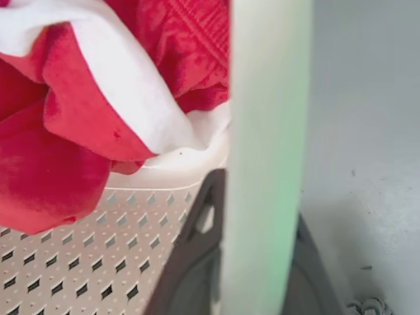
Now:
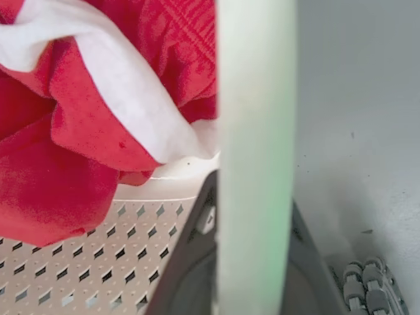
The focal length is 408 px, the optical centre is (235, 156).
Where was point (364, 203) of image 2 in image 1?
[364, 239]
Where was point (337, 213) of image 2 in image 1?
[336, 248]
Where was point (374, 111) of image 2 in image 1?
[377, 149]
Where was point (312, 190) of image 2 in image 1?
[311, 224]
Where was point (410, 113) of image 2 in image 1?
[415, 152]
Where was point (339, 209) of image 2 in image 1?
[338, 244]
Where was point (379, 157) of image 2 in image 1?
[382, 194]
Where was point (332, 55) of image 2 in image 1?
[336, 90]
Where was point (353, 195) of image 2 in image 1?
[353, 231]
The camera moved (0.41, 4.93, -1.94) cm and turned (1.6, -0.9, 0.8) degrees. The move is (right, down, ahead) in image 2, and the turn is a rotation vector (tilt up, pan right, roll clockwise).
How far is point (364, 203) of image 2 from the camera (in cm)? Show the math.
Same point in image 1: (364, 239)
Lens distortion: small
Without the rotation = (364, 239) rotated by (-1.6, 0.9, -0.8) degrees = (373, 250)
Parallax in y = 250 − 203 = 47 px
Pixels from centre = 250 − 156 = 94 px
Depth = (focal length × move down − pixels from centre × move ahead) / parallax = (408 × 4.93 − 94 × (-1.94)) / 47 = (2011.44 − (-182.36)) / 47 = 2193.8 / 47 = 46.7 cm
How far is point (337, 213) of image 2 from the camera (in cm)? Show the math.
Same point in image 1: (336, 248)
Lens distortion: small
Without the rotation = (336, 248) rotated by (-1.6, 0.9, -0.8) degrees = (345, 259)
Parallax in y = 259 − 213 = 46 px
Pixels from centre = 259 − 156 = 103 px
Depth = (focal length × move down − pixels from centre × move ahead) / parallax = (408 × 4.93 − 103 × (-1.94)) / 46 = (2011.44 − (-199.82)) / 46 = 2211.26 / 46 = 48.1 cm
